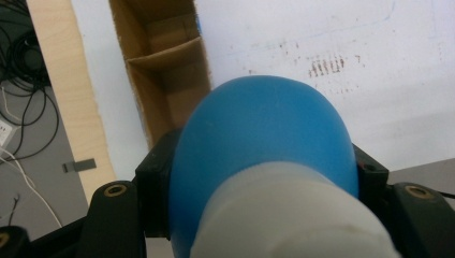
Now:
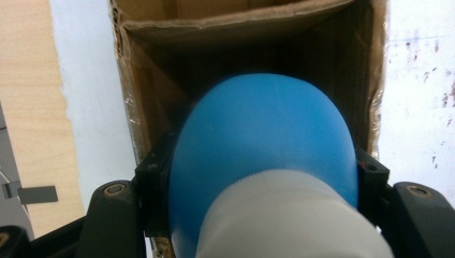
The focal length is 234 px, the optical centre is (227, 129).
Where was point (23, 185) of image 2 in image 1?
[75, 160]
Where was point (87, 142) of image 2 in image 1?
[110, 128]
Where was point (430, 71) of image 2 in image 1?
[297, 59]
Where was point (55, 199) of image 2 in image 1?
[94, 166]
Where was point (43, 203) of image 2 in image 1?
[88, 170]
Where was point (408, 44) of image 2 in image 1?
[281, 46]
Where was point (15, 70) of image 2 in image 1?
[67, 93]
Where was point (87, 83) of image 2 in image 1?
[107, 94]
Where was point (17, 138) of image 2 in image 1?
[70, 132]
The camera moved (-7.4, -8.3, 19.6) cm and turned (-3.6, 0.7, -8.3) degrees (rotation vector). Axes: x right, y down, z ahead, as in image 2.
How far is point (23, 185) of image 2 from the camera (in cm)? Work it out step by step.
Match in image 1: (75, 160)
Lens distortion: small
Corrected for the turn = (75, 160) rotated by (3.6, -0.7, 8.3) degrees = (70, 123)
Disparity in y = 123 - 185 = -62 px
Pixels from centre = 123 - 129 = -6 px
Depth = (focal length × move down - pixels from centre × move ahead) / disparity = (234 × (-8.3) - (-6) × 19.6) / (-62) = (-1942.2 - (-117.6)) / (-62) = -1824.6 / (-62) = 29.4 cm
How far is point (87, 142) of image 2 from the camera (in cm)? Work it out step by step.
Match in image 1: (110, 128)
Lens distortion: small
Corrected for the turn = (110, 128) rotated by (3.6, -0.7, 8.3) degrees = (108, 96)
Disparity in y = 96 - 142 = -46 px
Pixels from centre = 96 - 129 = -33 px
Depth = (focal length × move down - pixels from centre × move ahead) / disparity = (234 × (-8.3) - (-33) × 19.6) / (-46) = (-1942.2 - (-646.8)) / (-46) = -1295.4 / (-46) = 28.2 cm
